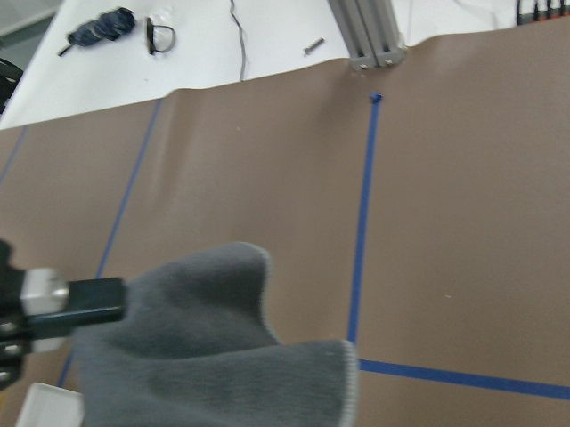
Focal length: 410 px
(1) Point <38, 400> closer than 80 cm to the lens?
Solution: yep
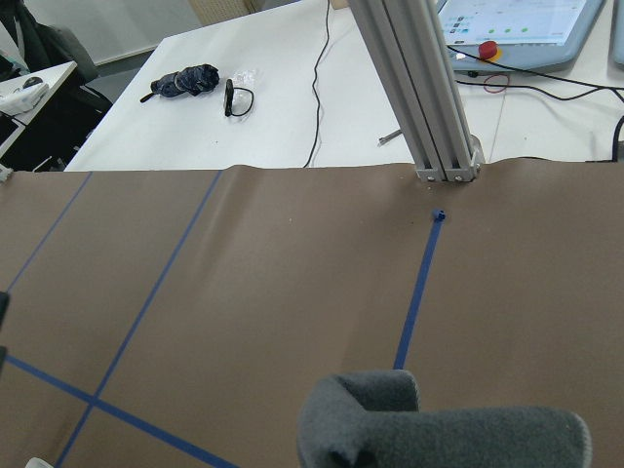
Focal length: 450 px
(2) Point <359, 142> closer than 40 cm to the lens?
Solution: nope
